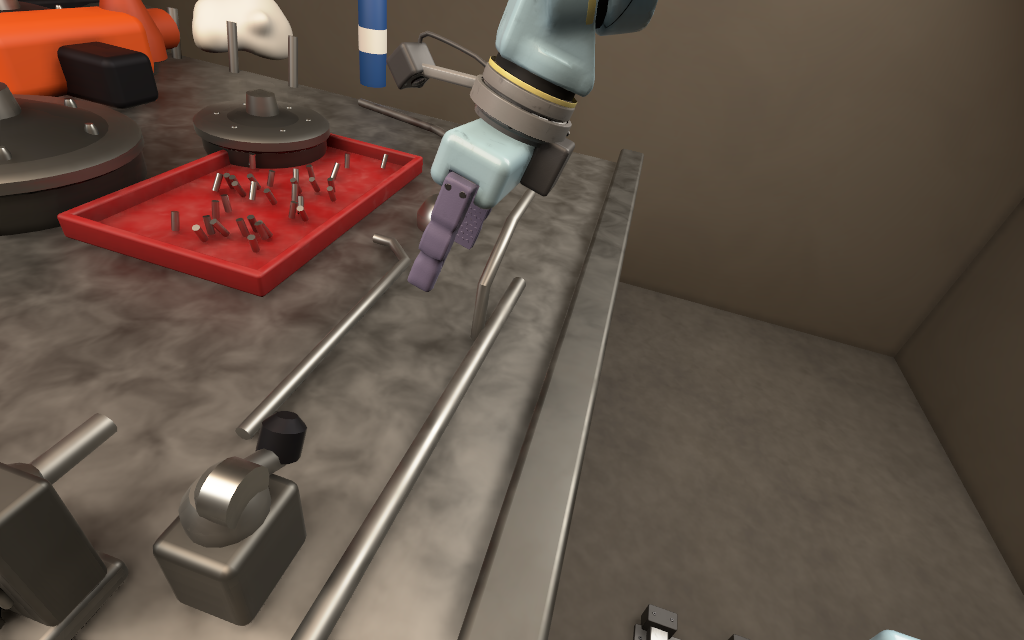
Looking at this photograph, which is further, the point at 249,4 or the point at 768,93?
the point at 768,93

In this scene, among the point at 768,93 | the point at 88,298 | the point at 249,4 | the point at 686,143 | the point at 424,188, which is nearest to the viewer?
the point at 88,298

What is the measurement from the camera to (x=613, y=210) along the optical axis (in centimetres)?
94.7

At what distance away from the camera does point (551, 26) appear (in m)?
0.28

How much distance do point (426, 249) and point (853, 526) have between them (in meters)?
1.78

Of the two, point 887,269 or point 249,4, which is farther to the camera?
point 887,269

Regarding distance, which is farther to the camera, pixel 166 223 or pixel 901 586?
pixel 901 586

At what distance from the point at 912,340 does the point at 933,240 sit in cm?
47.2

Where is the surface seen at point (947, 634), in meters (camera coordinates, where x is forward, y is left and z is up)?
(1.319, -1.136, -0.821)

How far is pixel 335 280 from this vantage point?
2.285ft

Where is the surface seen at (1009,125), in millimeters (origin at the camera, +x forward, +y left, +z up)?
(1753, -1726, 675)

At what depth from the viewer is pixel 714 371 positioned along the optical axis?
2043 millimetres

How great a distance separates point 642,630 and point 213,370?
1.14 metres

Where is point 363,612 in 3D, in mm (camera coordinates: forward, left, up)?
(374, 110, -216)

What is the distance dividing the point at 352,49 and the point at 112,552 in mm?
2316

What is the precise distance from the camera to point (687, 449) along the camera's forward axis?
1.69m

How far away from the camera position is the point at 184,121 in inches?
41.69

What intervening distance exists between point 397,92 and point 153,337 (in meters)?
2.00

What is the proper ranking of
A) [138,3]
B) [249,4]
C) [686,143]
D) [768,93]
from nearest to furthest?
[138,3], [249,4], [768,93], [686,143]

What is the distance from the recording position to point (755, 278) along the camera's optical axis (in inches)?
90.50

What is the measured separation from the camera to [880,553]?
148.3 cm

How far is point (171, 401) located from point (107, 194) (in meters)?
0.43

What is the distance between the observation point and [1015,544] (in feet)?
4.96
